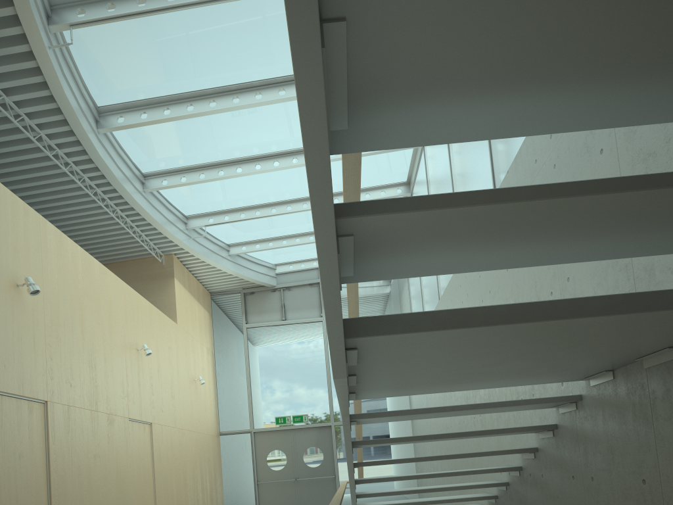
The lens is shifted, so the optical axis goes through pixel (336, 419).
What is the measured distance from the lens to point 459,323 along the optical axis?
1822 millimetres

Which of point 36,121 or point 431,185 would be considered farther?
point 431,185

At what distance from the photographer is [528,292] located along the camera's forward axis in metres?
4.46

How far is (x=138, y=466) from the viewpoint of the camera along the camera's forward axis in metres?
8.39

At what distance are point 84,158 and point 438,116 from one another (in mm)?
7588

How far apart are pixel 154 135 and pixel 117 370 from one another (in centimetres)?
336

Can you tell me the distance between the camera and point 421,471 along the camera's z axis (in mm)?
12436

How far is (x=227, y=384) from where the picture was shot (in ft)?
45.3

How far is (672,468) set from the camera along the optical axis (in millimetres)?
2669

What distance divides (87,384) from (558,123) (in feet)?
21.9

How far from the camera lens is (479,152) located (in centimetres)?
567

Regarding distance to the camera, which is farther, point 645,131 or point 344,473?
point 344,473

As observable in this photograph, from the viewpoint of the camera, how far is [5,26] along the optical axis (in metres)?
5.11

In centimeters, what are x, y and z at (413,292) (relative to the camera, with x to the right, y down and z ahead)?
(159, -262, 1147)

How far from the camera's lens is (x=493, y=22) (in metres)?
0.97

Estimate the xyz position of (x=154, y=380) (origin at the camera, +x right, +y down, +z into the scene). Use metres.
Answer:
(-3.04, -0.66, 9.32)

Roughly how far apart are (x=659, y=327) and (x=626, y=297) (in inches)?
14.6

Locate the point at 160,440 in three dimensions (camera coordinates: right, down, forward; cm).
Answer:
(-295, 35, 935)

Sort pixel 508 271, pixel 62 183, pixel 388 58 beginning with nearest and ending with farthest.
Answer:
pixel 388 58 → pixel 508 271 → pixel 62 183

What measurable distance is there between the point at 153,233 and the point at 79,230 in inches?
48.3

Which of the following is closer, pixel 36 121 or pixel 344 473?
pixel 36 121

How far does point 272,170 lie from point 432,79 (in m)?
8.56

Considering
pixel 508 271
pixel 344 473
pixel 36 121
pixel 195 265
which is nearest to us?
pixel 508 271
